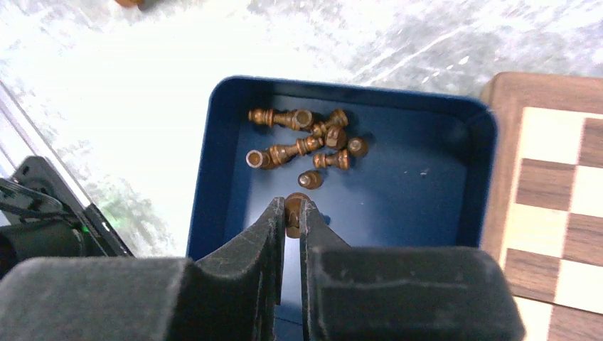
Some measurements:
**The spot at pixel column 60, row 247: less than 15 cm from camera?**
no

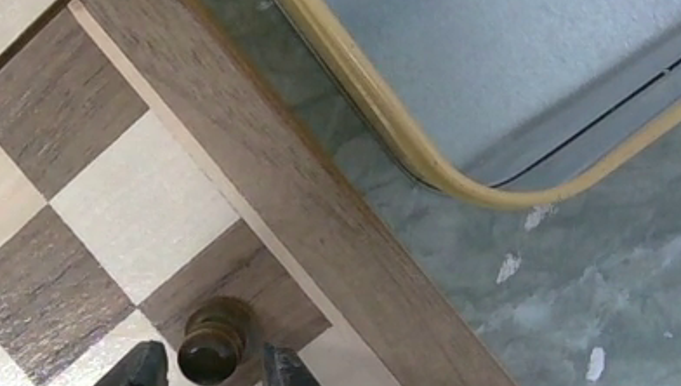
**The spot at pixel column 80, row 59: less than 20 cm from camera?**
yes

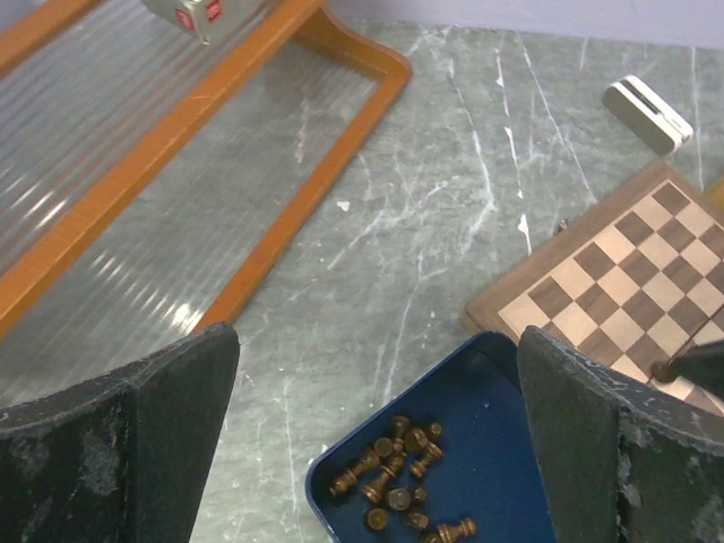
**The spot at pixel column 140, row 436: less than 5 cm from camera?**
no

